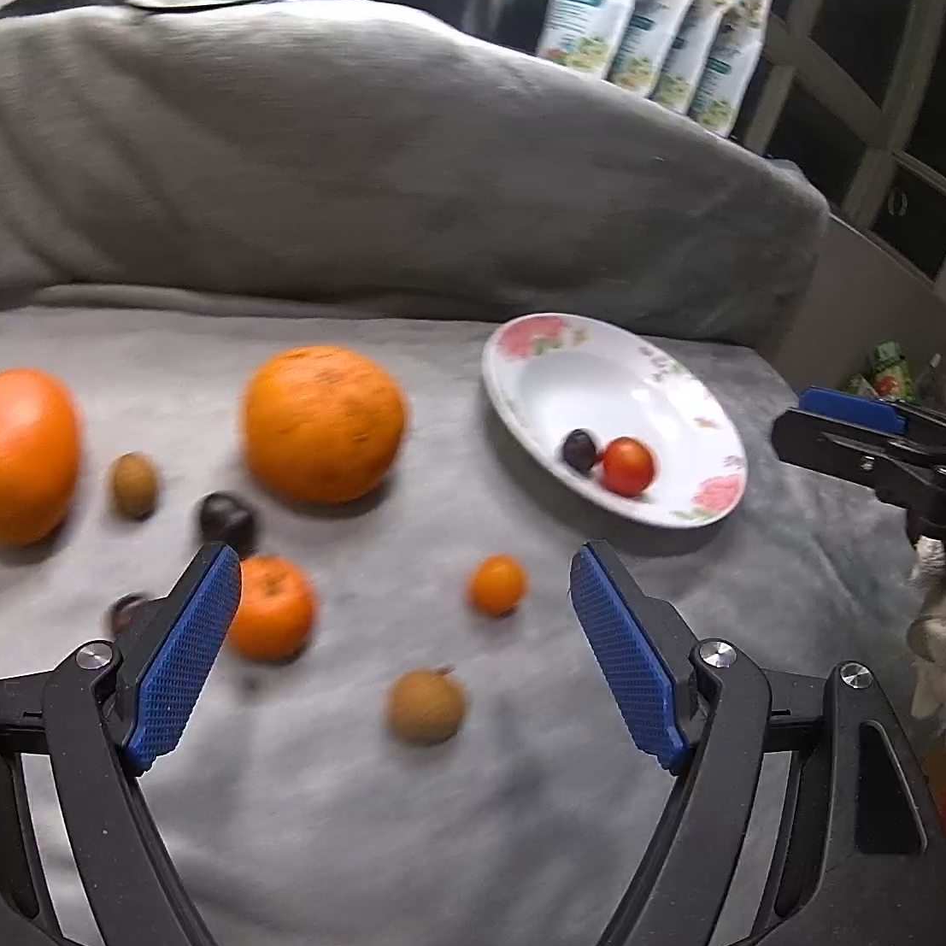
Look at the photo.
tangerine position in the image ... (273, 608)
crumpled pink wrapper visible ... no
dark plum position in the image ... (579, 449)
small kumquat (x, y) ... (496, 584)
